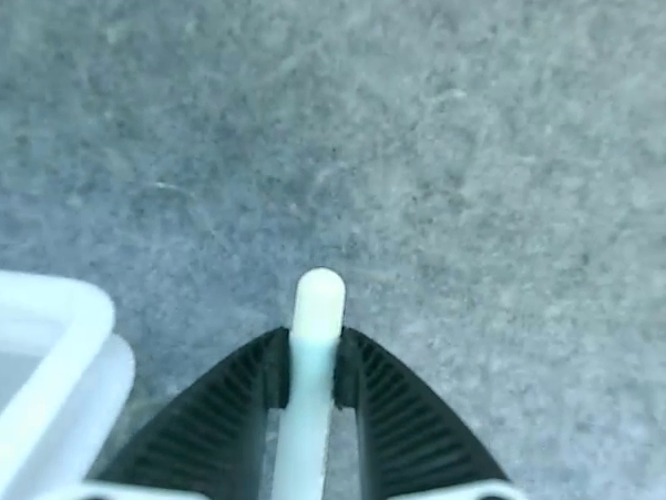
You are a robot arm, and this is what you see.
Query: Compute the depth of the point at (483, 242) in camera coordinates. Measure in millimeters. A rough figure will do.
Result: 139
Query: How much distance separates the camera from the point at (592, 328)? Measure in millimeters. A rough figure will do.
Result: 139
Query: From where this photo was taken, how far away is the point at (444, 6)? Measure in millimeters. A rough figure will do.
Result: 133
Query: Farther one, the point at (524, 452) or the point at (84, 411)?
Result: point at (524, 452)
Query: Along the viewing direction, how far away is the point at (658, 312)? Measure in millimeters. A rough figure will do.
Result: 137
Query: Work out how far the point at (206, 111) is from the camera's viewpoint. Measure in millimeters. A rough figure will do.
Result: 141
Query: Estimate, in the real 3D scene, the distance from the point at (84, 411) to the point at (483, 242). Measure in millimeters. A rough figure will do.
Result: 112
